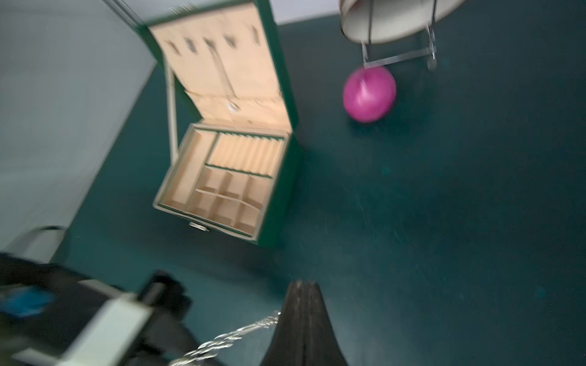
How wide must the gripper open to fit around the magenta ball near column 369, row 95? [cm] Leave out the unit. 8.3
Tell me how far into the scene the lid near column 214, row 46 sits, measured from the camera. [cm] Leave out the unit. 30.8
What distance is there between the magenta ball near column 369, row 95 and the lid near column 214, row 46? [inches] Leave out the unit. 9.7
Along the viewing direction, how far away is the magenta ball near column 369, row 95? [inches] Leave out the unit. 12.6
